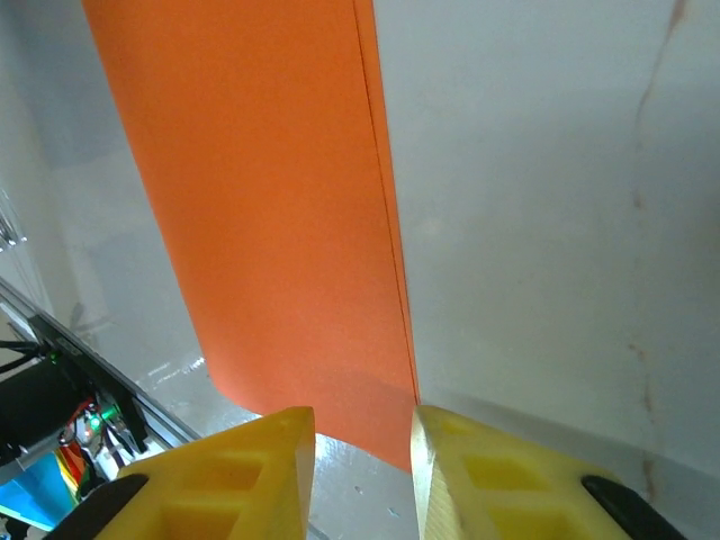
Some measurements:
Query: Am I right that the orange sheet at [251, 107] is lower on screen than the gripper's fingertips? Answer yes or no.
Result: no
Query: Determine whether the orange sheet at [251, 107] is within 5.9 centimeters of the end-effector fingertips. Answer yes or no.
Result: no
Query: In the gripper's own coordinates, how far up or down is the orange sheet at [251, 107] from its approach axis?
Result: 6.0 centimeters up
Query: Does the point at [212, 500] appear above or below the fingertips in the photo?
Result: below
